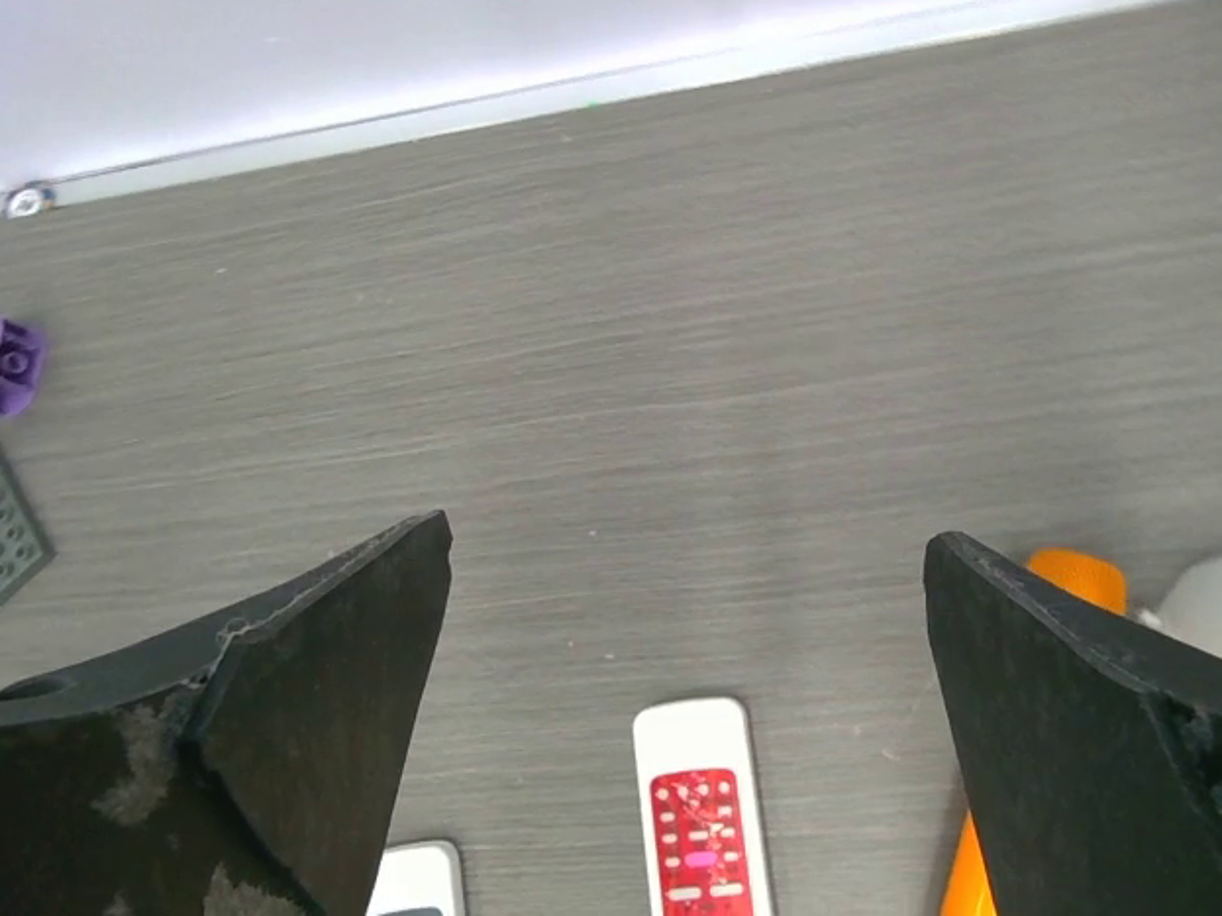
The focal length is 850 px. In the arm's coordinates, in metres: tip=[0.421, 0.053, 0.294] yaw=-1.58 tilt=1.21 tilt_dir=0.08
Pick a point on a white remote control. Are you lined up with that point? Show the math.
White remote control: pixel (697, 787)
Where the gripper would land, going straight down: (821, 663)
Gap right in the image: about -0.057 m
Gap up in the image: about -0.057 m
Image right, in the arm's axes = (cos(yaw), sin(yaw)) = (cos(-1.58), sin(-1.58)) = (-0.009, -1.000)
Image up, in the arm's axes = (-sin(yaw), cos(yaw)) = (1.000, -0.009)
Move = gap right * image right + gap up * image up = -0.057 * (-0.009, -1.000) + (-0.057) * (1.000, -0.009) = (-0.056, 0.058) m
Goal = tip + move = (0.421, 0.053) + (-0.056, 0.058) = (0.365, 0.111) m
Length of the move = sqrt((-0.056)^2 + 0.058^2) = 0.081 m
Lined up (within 0.02 m)? 0.081 >= 0.02, so no
